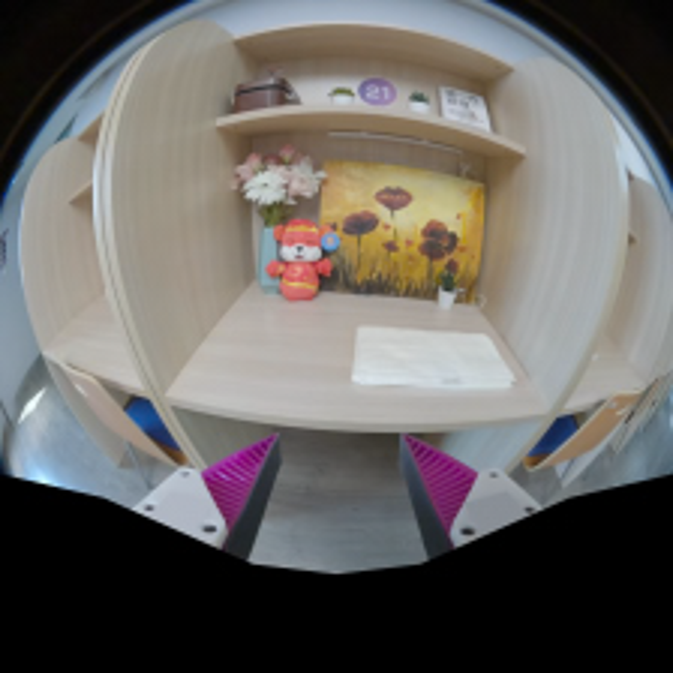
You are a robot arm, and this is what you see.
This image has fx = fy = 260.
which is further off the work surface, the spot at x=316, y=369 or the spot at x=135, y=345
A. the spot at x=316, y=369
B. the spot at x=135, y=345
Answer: B
